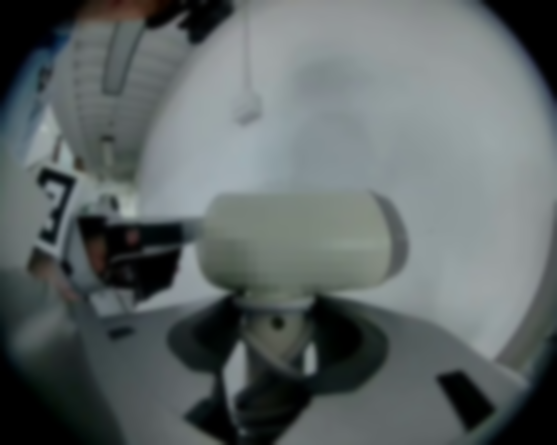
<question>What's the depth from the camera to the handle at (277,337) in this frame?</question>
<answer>Around 0.064m</answer>
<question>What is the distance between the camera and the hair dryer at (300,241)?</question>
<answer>Around 0.064m</answer>
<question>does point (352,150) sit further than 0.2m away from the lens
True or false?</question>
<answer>True</answer>
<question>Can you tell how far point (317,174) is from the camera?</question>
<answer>Around 0.299m</answer>
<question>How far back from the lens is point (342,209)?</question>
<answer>Around 0.068m</answer>
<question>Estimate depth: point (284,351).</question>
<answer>Around 0.061m</answer>
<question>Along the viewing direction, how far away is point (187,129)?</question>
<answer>Around 0.622m</answer>
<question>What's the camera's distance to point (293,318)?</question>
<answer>Around 0.067m</answer>
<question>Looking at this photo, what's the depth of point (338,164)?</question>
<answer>Around 0.270m</answer>
